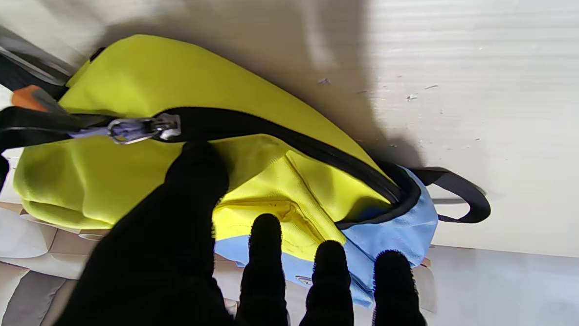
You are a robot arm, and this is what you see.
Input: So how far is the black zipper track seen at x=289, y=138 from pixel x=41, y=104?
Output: 4.2 inches
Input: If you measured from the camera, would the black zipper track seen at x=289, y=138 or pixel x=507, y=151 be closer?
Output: the black zipper track seen at x=289, y=138
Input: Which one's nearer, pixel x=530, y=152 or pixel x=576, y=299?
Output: pixel x=530, y=152
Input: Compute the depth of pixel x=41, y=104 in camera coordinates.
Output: 4.0 inches
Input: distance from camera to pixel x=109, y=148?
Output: 4.8 inches
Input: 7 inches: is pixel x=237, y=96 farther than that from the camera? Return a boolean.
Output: false
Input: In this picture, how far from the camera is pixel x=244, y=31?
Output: 5.0 inches
